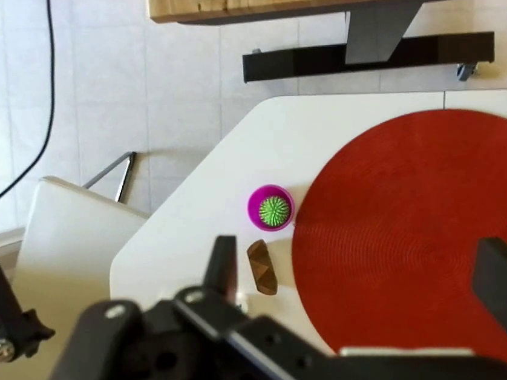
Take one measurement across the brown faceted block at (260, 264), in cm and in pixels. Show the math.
Real size ≈ 7.2 cm
Edges: (254, 242), (270, 295)
Apparent size = √((270 - 254)² + (295 - 242)²) = 55 px
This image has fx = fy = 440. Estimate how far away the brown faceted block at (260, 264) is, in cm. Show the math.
Depth = focal length × real size / apparent size = 440 × 7.2 / 55 = 57.6 cm
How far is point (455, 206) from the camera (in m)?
0.549
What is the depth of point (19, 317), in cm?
39.3
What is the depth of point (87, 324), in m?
0.102
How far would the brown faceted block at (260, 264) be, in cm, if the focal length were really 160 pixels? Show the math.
Depth = focal length × real size / apparent size = 160 × 7.2 / 55 = 20.9 cm
